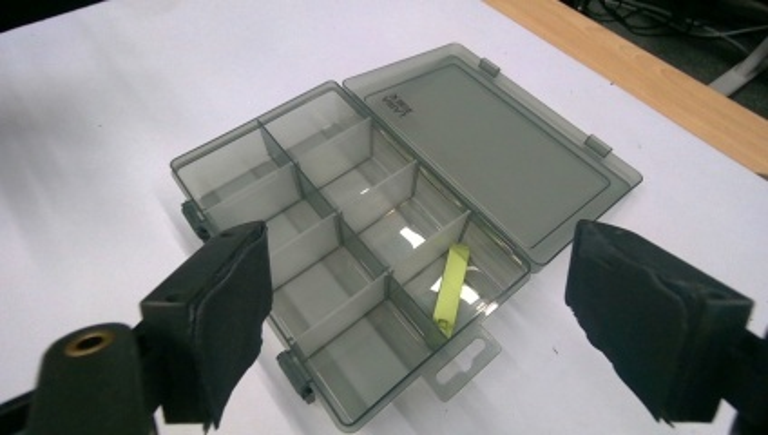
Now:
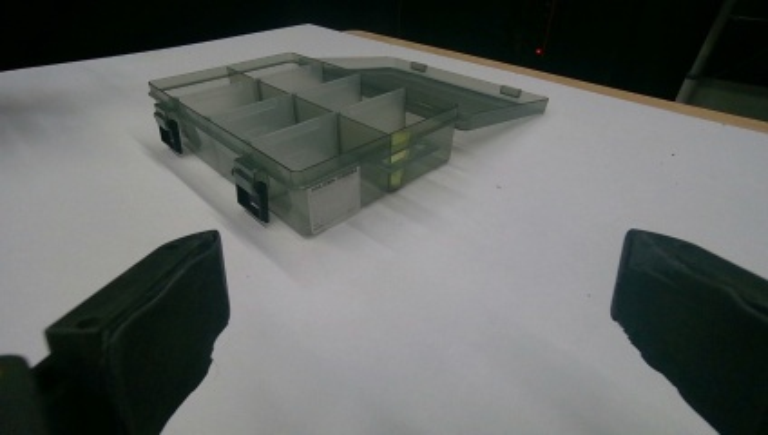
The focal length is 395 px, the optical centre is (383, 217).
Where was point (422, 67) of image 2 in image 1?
[494, 71]
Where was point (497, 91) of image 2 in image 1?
[583, 140]
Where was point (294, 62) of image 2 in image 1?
[335, 91]
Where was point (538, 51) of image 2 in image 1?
out of view
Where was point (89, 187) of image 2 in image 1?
[128, 305]
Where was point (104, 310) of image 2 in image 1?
on the gripper
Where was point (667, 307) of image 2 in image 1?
on the gripper
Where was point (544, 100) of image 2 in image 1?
[636, 183]
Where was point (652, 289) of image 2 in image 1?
on the gripper
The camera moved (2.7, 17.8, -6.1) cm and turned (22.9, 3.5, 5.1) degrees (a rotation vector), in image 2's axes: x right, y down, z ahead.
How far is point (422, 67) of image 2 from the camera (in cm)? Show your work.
Same point in image 1: (494, 71)
Lens distortion: small
Without the rotation = (494, 71) rotated by (-22.9, -3.5, -5.1) degrees = (456, 228)
Parallax in y = 228 − 67 = 161 px
Pixels from centre = 228 − 217 = 11 px
Depth = (focal length × move down − pixels from centre × move ahead) ÷ parallax = (395 × 17.8 − 11 × (-6.1)) ÷ 161 = (7031 − (-67.1)) ÷ 161 = 7098.1 ÷ 161 = 44.1 cm
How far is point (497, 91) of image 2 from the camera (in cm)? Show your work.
Same point in image 1: (583, 140)
Lens distortion: small
Without the rotation = (583, 140) rotated by (-22.9, -3.5, -5.1) degrees = (552, 284)
Parallax in y = 284 − 91 = 193 px
Pixels from centre = 284 − 217 = 67 px
Depth = (focal length × move down − pixels from centre × move ahead) ÷ parallax = (395 × 17.8 − 67 × (-6.1)) ÷ 193 = (7031 − (-408.7)) ÷ 193 = 7439.7 ÷ 193 = 38.5 cm
